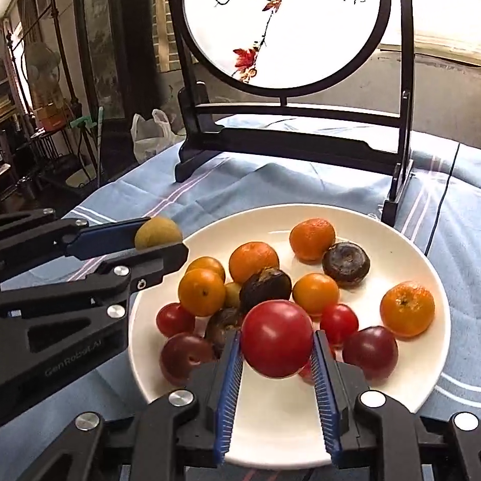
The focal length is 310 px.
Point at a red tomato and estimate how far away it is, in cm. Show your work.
Position in the image: (277, 338)
Opposite edges: (277, 299), (277, 378)
Size in pixels = 378 - 299 = 79 px
Actual size ~ 3.0 cm
Depth = focal length * actual size / size in pixels = 310 * 3.0 / 79 = 11.8 cm
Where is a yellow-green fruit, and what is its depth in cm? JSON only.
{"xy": [157, 233], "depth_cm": 16.5}
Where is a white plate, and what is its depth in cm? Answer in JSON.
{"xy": [397, 240], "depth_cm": 27.7}
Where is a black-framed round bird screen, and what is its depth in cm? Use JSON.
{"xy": [285, 5], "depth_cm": 29.8}
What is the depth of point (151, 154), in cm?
118.1
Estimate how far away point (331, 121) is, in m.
0.585
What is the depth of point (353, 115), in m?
0.357
